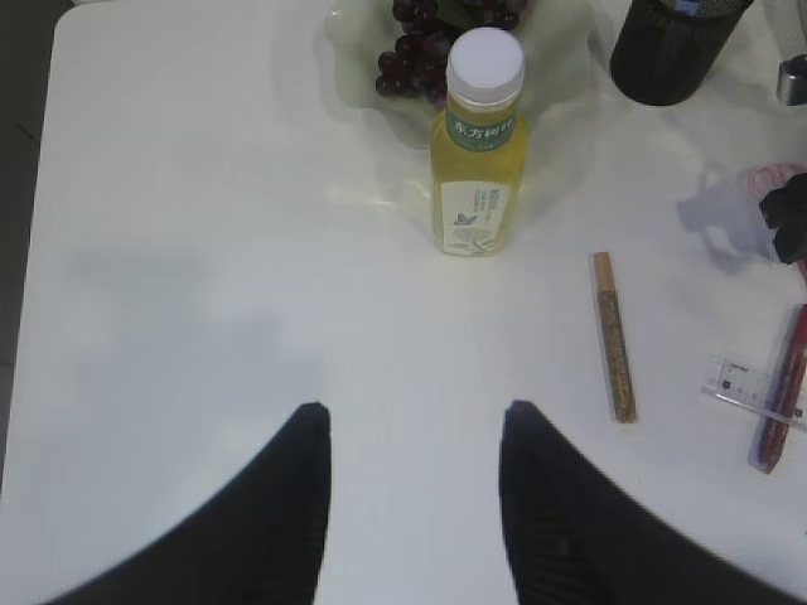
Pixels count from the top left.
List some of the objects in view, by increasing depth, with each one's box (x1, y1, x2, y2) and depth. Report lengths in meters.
1. yellow juice bottle: [431, 28, 528, 256]; 0.357 m
2. dark red pen: [758, 305, 807, 474]; 0.431 m
3. clear plastic ruler: [702, 357, 807, 431]; 0.449 m
4. brown stick: [594, 252, 637, 424]; 0.460 m
5. black cup: [610, 0, 753, 106]; 0.481 m
6. purple grape bunch: [376, 0, 528, 107]; 0.506 m
7. green bowl: [325, 0, 594, 149]; 0.533 m

